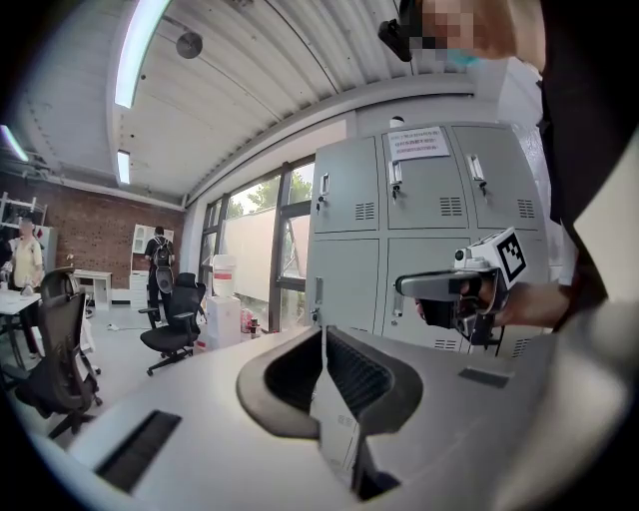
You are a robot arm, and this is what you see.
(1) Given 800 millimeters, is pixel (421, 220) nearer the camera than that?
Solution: yes
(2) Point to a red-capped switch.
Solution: I can't find the red-capped switch in this picture.
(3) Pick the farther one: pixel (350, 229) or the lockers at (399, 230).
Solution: That's pixel (350, 229).
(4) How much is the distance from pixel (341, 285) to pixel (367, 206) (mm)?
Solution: Close to 310 millimeters.
